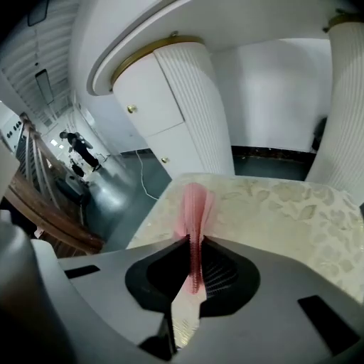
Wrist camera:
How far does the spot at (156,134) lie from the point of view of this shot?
36.3 cm
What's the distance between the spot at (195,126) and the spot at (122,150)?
254.2 cm
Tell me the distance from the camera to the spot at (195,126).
33.0 cm
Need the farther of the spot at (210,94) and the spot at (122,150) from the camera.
the spot at (122,150)
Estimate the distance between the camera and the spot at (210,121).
33.7 cm
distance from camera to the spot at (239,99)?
49.2 cm
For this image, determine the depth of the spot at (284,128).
43.2 cm
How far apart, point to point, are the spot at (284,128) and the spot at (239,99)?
33.0 cm
